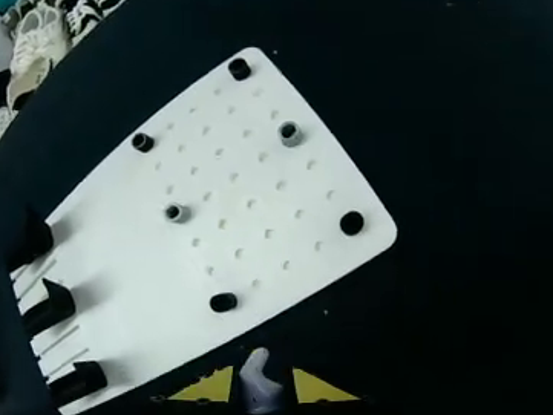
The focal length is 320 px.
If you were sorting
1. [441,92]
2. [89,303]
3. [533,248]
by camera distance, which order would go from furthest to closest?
[89,303] → [441,92] → [533,248]

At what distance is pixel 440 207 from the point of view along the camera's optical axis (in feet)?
0.535

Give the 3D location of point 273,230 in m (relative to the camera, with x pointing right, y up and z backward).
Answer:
(-0.002, -0.013, -0.176)

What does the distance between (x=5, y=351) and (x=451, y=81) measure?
0.471 m

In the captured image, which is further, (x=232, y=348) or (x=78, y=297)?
(x=78, y=297)

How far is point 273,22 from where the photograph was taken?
21.3 centimetres

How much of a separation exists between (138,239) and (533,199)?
250 millimetres

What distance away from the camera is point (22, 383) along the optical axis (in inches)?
8.62

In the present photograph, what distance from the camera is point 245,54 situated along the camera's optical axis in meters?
0.203

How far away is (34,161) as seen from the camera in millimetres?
259

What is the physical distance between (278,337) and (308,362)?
0.023 metres

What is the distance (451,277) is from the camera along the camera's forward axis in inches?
6.08

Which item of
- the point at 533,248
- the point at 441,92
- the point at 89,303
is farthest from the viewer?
the point at 89,303

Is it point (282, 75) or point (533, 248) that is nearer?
point (533, 248)

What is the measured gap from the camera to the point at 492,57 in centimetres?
16.9

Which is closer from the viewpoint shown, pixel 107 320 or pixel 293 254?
pixel 293 254

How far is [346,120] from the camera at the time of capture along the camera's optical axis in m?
0.185

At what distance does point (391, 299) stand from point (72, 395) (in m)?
0.221

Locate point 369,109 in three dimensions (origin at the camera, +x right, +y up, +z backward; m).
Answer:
(0.056, 0.060, -0.183)

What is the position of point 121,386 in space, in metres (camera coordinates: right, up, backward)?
(-0.109, -0.123, -0.182)

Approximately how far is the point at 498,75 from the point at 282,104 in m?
0.148

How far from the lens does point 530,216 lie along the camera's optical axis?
0.148 meters

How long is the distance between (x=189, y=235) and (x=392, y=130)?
135mm
